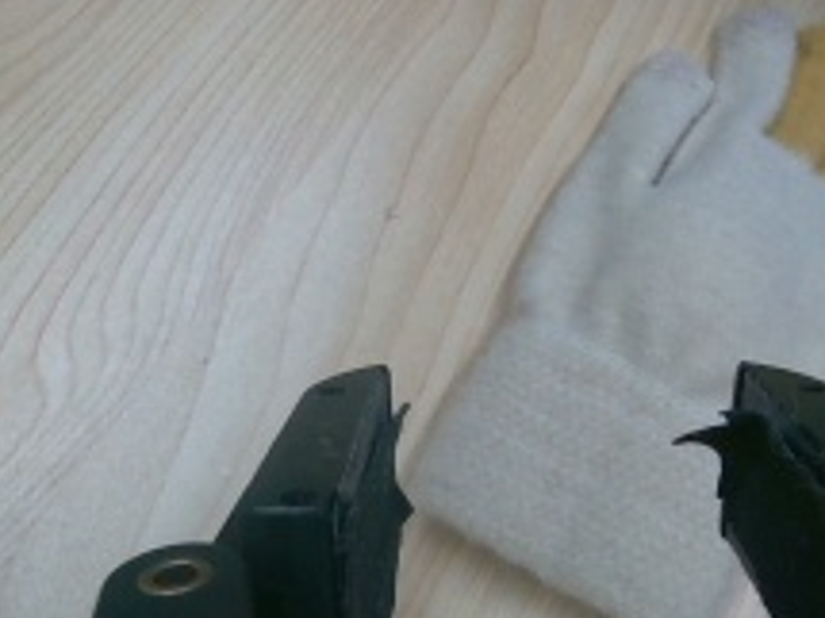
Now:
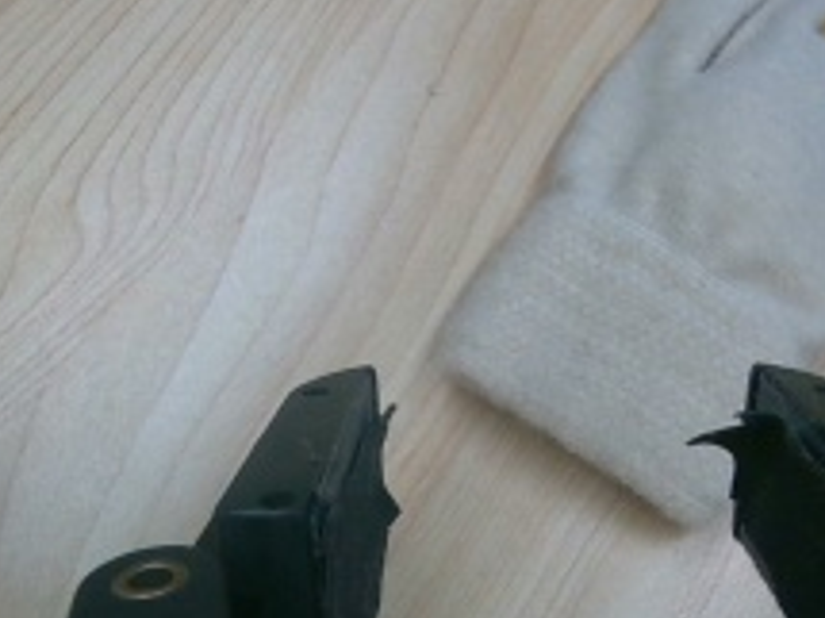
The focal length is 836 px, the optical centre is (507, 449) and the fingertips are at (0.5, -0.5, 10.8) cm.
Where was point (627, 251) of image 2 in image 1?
[592, 377]
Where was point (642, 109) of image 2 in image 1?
[598, 226]
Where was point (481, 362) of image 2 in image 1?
[453, 502]
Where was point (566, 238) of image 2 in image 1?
[531, 366]
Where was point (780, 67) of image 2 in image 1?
[731, 178]
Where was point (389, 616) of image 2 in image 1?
out of view
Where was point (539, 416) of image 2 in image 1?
[514, 553]
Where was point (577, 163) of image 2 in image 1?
[537, 286]
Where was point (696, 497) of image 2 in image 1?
out of view
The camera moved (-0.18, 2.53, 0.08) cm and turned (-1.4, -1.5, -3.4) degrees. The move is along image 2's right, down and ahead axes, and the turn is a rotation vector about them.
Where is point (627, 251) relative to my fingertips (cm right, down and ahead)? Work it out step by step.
In image 1: (592, 377)
Lens distortion: small
Corrected for the turn = (592, 377) rotated by (1.4, 1.5, 3.4) degrees = (619, 362)
Parallax in y = 362 - 251 = 111 px
Pixels from centre = 362 - 449 = -87 px
Depth = (focal length * move down - pixels from centre * move ahead) / parallax = (836 * 2.53 - (-87) * 0.08) / 111 = (2115.08 - (-6.96)) / 111 = 2122.04 / 111 = 19.1 cm
Right of the camera = (x - centre x) * depth / focal length = (627 - 507) * 19.1 / 836 = 2.7 cm
Down from the camera = (y - centre y) * depth / focal length = (251 - 449) * 19.1 / 836 = -4.5 cm
From the fingertips = (right, down, depth) - fingertips = (2.7, -4.5, 19.1) - (0.5, -0.5, 10.8) = (2.2, -4.0, 8.3) cm
Between the fingers? no
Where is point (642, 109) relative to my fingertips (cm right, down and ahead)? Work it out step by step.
In image 1: (598, 226)
Lens distortion: small
Corrected for the turn = (598, 226) rotated by (1.4, 1.5, 3.4) degrees = (635, 210)
Parallax in y = 210 - 109 = 101 px
Pixels from centre = 210 - 449 = -239 px
Depth = (focal length * move down - pixels from centre * move ahead) / parallax = (836 * 2.53 - (-239) * 0.08) / 101 = (2115.08 - (-19.12)) / 101 = 2134.2 / 101 = 21.1 cm
Right of the camera = (x - centre x) * depth / focal length = (642 - 507) * 21.1 / 836 = 3.4 cm
Down from the camera = (y - centre y) * depth / focal length = (109 - 449) * 21.1 / 836 = -8.6 cm
From the fingertips = (right, down, depth) - fingertips = (3.4, -8.6, 21.1) - (0.5, -0.5, 10.8) = (2.9, -8.1, 10.3) cm
Between the fingers? no
